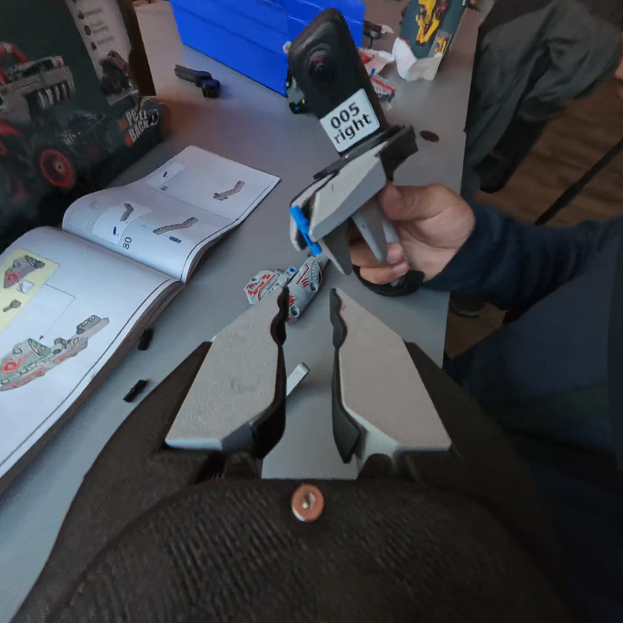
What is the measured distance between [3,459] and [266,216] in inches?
10.62

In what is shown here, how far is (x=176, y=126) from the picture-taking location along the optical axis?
1.209 feet

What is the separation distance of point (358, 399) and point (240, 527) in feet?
0.131

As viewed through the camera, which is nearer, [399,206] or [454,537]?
[454,537]

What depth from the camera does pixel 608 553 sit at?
11.7 centimetres

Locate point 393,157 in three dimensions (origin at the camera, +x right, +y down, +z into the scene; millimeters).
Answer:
(47, -88, 156)

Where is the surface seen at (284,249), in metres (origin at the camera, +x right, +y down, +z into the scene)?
(-0.028, -0.063, 0.277)

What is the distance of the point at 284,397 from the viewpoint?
0.078 m

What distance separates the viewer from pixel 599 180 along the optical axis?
7.221 ft

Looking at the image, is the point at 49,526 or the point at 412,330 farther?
the point at 412,330

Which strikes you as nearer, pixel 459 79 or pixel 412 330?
pixel 412 330

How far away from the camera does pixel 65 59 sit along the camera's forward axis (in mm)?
217

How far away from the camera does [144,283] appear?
21.2 cm

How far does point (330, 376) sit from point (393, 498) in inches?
6.40

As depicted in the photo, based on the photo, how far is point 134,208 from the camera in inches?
9.98

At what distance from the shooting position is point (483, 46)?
87.9cm

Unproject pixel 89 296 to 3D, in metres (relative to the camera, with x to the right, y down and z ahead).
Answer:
(-0.165, -0.011, 0.201)

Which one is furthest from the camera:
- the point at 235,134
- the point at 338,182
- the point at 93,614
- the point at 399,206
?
the point at 235,134

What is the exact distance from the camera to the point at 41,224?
0.775ft

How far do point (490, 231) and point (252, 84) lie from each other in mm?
483

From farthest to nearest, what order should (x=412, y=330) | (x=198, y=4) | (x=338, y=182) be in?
(x=198, y=4) > (x=412, y=330) > (x=338, y=182)

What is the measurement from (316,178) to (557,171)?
289.2cm

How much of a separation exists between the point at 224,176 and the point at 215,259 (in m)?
0.132
